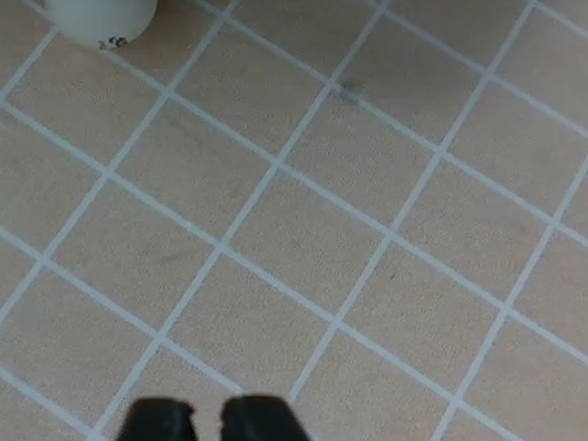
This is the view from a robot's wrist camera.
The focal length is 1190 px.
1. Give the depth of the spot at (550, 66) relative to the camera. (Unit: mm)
470
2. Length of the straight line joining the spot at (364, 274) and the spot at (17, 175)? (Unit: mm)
127
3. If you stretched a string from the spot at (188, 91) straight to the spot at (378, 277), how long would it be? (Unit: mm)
96
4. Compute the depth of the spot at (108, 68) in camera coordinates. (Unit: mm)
430
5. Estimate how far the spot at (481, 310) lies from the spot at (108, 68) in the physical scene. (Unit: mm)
159
